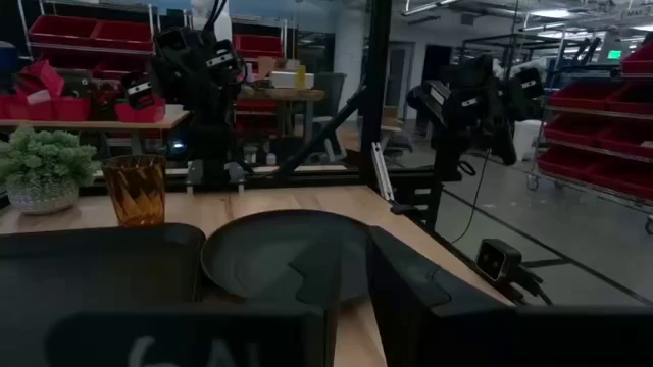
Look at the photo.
(1) What's the camera depth reading for point 129,113? Spell it out.
Solution: Two hundred fourteen centimetres
(2) Which one is deeper in the image, point 574,211 or point 379,196?
Solution: Point 574,211
(3) What depth would a depth sensor at the camera report for point 358,95? Spell it out.
Solution: Seventy-six centimetres
